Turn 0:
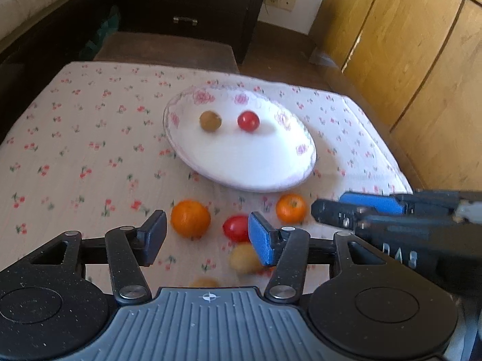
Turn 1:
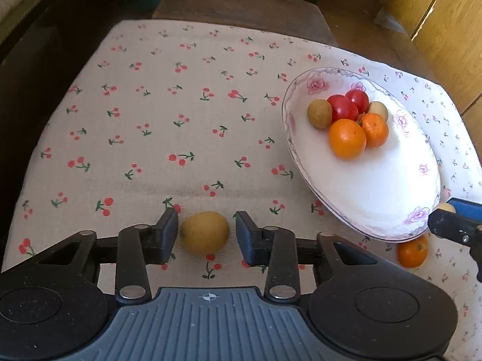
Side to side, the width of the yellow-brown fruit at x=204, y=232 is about 31 mm.
